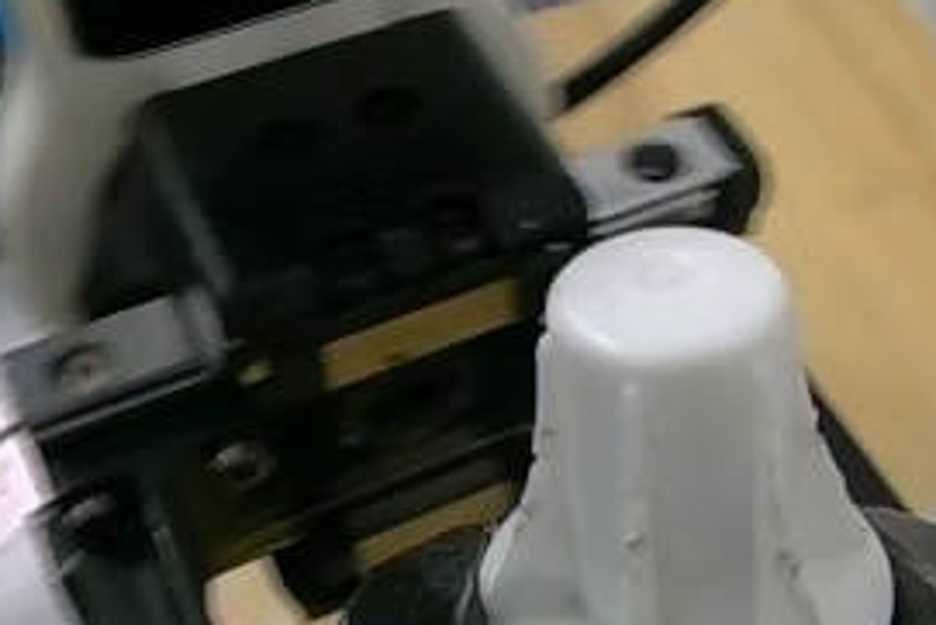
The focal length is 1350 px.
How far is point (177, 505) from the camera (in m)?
0.122
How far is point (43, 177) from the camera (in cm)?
12.9
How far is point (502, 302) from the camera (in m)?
0.123
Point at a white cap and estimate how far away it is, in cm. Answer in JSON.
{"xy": [685, 574], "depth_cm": 7.6}
